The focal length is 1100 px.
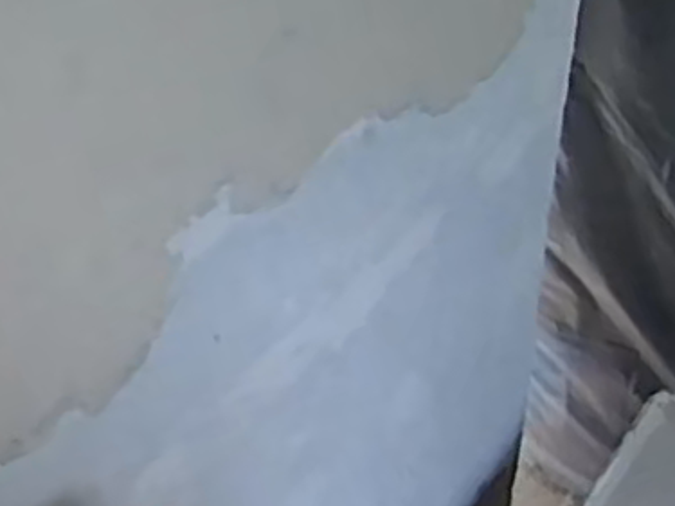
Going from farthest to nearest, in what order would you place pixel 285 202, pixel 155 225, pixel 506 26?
pixel 506 26
pixel 285 202
pixel 155 225

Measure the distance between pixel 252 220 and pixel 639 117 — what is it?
49.5 centimetres

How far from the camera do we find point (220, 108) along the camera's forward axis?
0.55 metres

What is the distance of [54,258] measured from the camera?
1.636 feet

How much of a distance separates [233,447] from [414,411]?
24.1 cm

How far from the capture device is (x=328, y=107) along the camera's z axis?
60.6cm

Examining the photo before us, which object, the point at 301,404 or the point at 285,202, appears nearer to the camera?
the point at 285,202

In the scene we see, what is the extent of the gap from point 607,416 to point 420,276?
0.64 metres

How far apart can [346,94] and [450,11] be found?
9.9cm

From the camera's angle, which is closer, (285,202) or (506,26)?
(285,202)

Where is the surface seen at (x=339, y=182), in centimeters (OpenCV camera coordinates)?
(0.3, -4.0, 65.0)

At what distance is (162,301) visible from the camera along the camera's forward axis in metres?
0.58

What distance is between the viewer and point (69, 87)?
462 millimetres

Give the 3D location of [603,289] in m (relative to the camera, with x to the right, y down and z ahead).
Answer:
(0.288, 0.039, 1.157)

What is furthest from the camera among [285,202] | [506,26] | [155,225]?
[506,26]

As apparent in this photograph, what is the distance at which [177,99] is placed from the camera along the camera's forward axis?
20.54 inches

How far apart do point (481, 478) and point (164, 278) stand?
64.7cm

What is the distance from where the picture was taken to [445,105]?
2.317ft

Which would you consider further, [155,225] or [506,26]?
[506,26]

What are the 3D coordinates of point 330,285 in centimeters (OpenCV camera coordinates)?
(-0.3, 2.1, 70.1)

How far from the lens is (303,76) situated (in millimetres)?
578

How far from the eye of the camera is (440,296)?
0.81 metres
